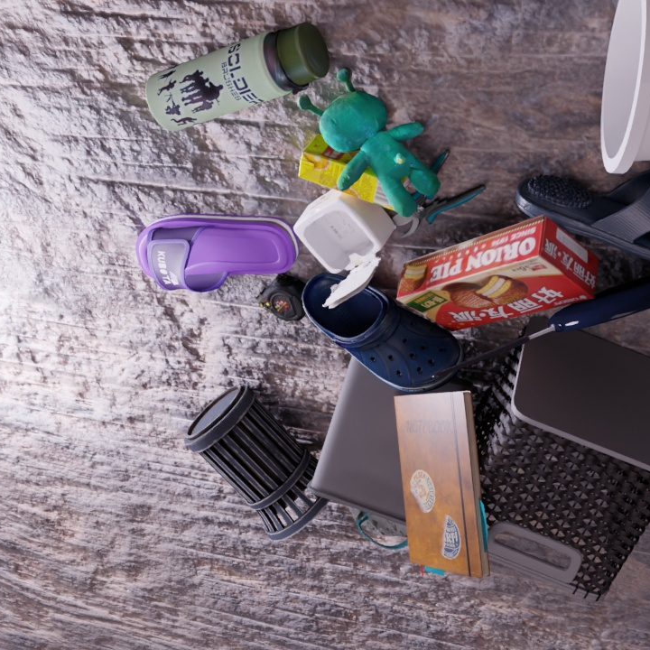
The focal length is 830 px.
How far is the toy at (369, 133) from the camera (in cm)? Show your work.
Opposite edges: (299, 96), (433, 196)
True size across the view ≈ 20.1 cm
Size in the image = √((433 − 299)² + (196 − 96)²) = 167 px
Depth = focal length × true size ÷ size in the image = 830 × 20.1 ÷ 167 = 99.9 cm
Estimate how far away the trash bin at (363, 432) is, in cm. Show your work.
Opposite edges: (356, 359), (356, 508)
True size across the view ≈ 22.2 cm
Size in the image = 508 − 359 = 149 px
Depth = focal length × true size ÷ size in the image = 830 × 22.2 ÷ 149 = 123.7 cm
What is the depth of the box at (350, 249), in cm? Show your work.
Opposite edges: (312, 201), (364, 288)
True size across the view ≈ 13.3 cm
Size in the image = √((364 − 312)² + (288 − 201)²) = 101 px
Depth = focal length × true size ÷ size in the image = 830 × 13.3 ÷ 101 = 109.3 cm
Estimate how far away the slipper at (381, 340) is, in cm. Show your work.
Opposite edges: (303, 290), (451, 377)
True size across the view ≈ 23.7 cm
Size in the image = √((451 − 303)² + (377 − 290)²) = 172 px
Depth = focal length × true size ÷ size in the image = 830 × 23.7 ÷ 172 = 114.4 cm
